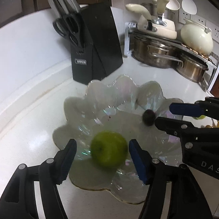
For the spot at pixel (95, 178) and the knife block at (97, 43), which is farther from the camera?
The knife block at (97, 43).
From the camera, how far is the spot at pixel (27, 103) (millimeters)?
Around 228 mm.
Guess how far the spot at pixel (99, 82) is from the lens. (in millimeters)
Around 182 mm.
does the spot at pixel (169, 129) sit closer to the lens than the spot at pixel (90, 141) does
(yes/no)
Yes.
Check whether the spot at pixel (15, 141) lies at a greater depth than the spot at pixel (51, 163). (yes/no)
Yes.
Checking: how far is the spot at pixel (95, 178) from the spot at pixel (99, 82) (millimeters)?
Around 153 mm.
